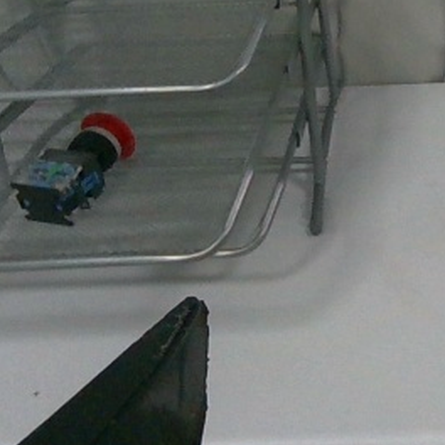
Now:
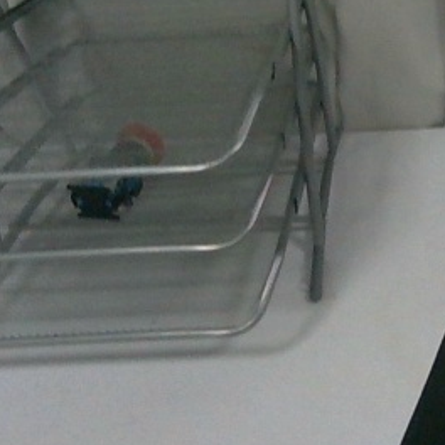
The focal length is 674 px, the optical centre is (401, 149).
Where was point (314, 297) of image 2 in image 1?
[314, 231]
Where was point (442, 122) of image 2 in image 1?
[442, 76]
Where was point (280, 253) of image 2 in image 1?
[282, 182]
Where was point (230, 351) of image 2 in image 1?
[233, 277]
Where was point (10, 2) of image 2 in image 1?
out of view
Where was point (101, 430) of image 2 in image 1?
[108, 345]
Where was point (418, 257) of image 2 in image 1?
[417, 196]
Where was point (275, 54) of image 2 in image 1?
out of view
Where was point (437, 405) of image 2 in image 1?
on the gripper
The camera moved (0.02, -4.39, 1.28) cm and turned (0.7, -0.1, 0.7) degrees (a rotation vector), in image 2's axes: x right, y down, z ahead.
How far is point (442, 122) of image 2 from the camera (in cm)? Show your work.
In image 1: (442, 76)
Lens distortion: small
Corrected for the turn = (442, 76) rotated by (-0.7, 0.1, -0.7) degrees = (442, 84)
Disparity in y = 84 - 122 = -38 px
Pixels from centre = 84 - 149 = -65 px
Depth = (focal length * move down - pixels from centre * move ahead) / disparity = (674 * (-4.39) - (-65) * 1.28) / (-38) = (-2958.86 - (-83.2)) / (-38) = -2875.66 / (-38) = 75.7 cm
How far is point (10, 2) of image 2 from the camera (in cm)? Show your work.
In image 1: out of view, so can't triangulate
Depth: about 63.6 cm
